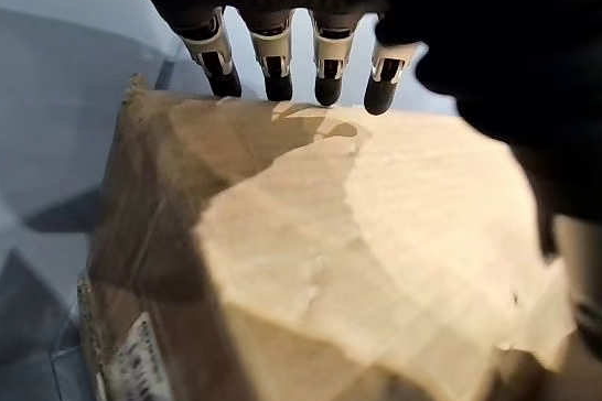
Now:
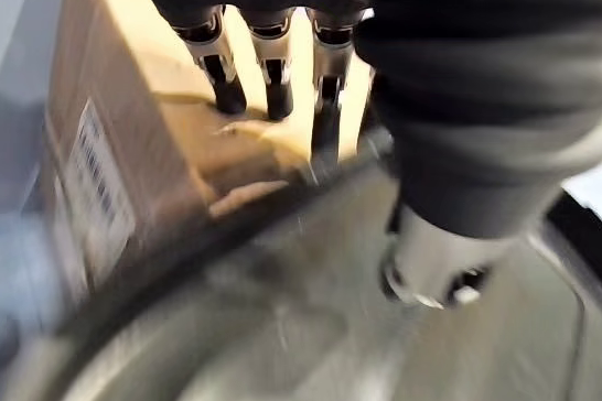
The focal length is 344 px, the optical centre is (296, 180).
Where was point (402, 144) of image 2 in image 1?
on the gripper
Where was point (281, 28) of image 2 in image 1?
on the gripper
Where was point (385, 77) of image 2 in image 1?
on the gripper
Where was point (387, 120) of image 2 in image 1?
on the gripper
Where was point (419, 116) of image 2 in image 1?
on the gripper
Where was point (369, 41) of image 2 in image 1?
on the gripper
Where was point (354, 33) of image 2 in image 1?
on the gripper
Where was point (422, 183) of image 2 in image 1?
on the gripper
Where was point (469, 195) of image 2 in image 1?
on the gripper
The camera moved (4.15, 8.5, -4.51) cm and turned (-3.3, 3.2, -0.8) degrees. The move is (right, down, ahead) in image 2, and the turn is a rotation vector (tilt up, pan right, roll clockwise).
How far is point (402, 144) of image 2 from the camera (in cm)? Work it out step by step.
Same point in image 1: it moves with the camera, so can't triangulate
Estimated depth ~ 6.8 cm
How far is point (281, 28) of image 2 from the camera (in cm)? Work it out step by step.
Same point in image 1: it moves with the camera, so can't triangulate
Estimated depth ~ 13.1 cm
